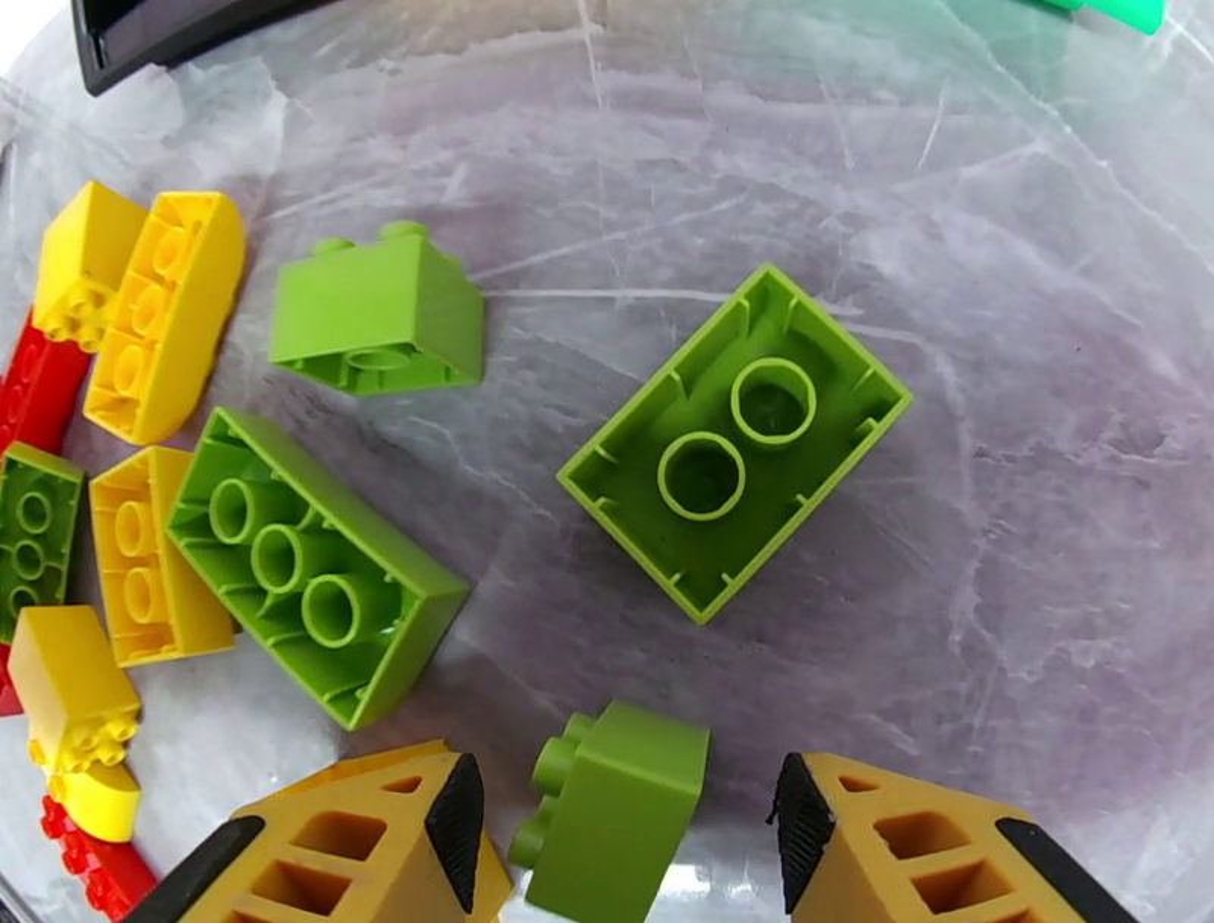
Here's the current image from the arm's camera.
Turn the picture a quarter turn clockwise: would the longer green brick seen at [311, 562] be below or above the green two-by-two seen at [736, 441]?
above

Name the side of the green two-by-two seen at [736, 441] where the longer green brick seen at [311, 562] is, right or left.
left

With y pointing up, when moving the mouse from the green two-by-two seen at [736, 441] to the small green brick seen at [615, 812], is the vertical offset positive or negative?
negative

